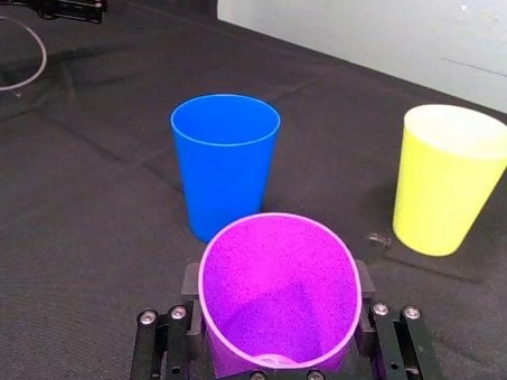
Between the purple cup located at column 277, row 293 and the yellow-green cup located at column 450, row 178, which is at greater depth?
the yellow-green cup
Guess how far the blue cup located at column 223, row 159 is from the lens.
23.5 centimeters
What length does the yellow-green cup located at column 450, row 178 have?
9.5 centimeters
